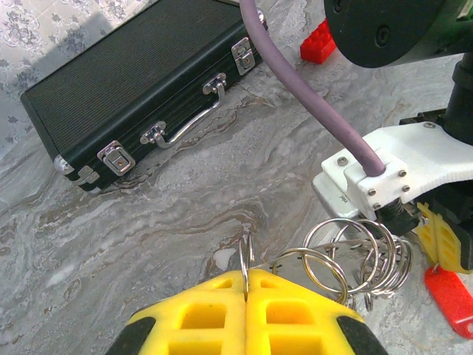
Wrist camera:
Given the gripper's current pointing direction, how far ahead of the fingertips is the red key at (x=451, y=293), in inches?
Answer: approximately 3.2 in
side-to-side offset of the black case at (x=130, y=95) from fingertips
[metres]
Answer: 0.126 m left
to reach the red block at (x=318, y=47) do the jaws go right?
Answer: yes
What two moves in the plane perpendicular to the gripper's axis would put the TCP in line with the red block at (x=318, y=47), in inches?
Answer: 3.6 in right, 2.5 in up
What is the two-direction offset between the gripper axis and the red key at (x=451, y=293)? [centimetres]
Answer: 14.7 cm right, 8.9 cm down
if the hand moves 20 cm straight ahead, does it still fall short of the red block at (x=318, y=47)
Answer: yes
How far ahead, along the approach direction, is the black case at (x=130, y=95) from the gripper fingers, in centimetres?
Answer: approximately 25.9 cm
